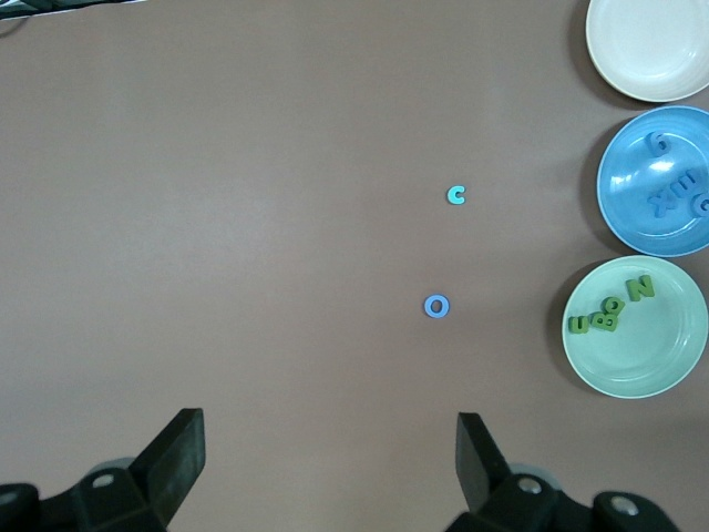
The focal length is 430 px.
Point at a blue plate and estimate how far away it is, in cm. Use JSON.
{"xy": [654, 172], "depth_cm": 58.0}
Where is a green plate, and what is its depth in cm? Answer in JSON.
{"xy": [636, 360], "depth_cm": 60.1}
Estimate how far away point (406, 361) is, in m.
0.61
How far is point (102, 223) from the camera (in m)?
0.61
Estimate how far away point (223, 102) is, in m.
0.59
